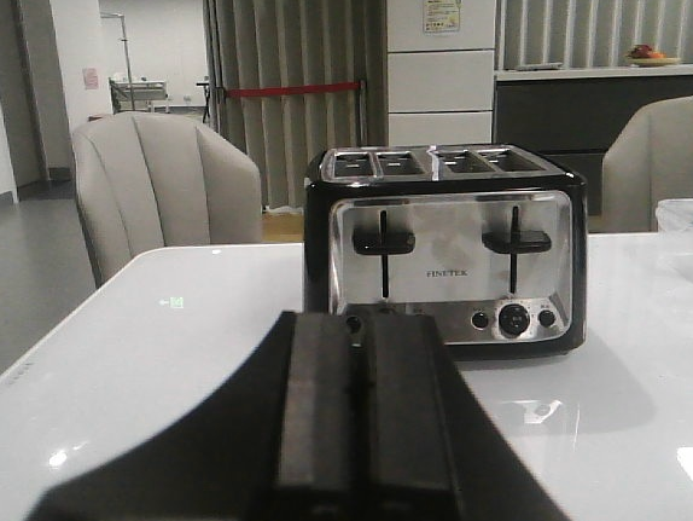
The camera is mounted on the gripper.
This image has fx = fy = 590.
Which sits closer to the camera, point (290,439) or point (190,146), in this frame?
point (290,439)
How far off is point (168,142) from point (616,273) in cm?
122.5 cm
What distance separates point (168,262) from the camera in cm?
87.9 cm
is point (168,142) behind point (616,273) depth-wise
yes
